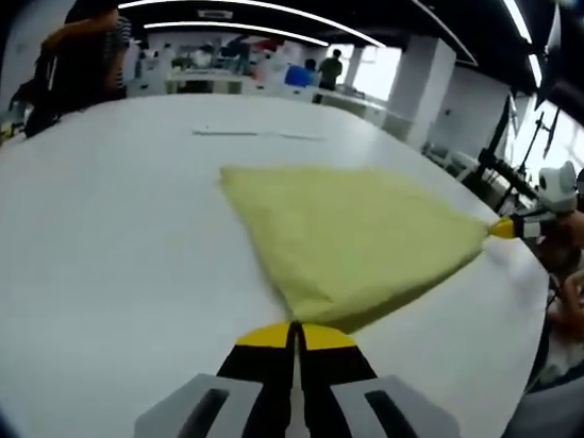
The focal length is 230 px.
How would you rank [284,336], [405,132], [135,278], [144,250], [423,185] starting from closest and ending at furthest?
[284,336] → [135,278] → [144,250] → [423,185] → [405,132]

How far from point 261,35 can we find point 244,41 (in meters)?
0.525

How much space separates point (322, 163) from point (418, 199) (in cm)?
16.9

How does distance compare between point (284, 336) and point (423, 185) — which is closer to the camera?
point (284, 336)

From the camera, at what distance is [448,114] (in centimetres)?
356.0

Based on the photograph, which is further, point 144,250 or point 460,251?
point 460,251

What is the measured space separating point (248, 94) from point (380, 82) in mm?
4078

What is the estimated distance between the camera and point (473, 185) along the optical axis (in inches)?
62.43

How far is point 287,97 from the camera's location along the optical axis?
86.54 inches

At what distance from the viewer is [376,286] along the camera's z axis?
155 mm

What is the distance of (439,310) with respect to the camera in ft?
0.525

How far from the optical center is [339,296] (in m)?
0.142

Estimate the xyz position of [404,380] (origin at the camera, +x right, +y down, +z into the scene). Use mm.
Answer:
(75, 106, 107)

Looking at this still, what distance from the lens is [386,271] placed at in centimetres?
17.2

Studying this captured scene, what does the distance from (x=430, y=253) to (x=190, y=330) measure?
0.229 meters

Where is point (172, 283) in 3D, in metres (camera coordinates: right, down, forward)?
(-0.083, 0.044, 0.137)

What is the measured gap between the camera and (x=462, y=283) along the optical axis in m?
0.195

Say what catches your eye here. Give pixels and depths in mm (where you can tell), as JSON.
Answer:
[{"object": "pale yellow garment", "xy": [354, 238], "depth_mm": 200}, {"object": "white table", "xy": [84, 254]}]
